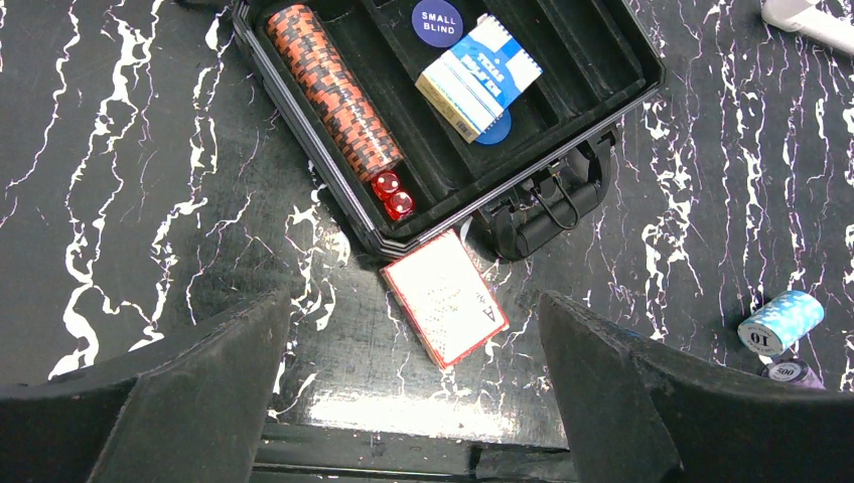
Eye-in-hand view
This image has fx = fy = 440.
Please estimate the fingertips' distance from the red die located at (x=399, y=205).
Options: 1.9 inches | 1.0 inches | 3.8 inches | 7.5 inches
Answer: 7.5 inches
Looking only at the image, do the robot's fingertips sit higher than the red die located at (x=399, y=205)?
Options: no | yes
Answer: no
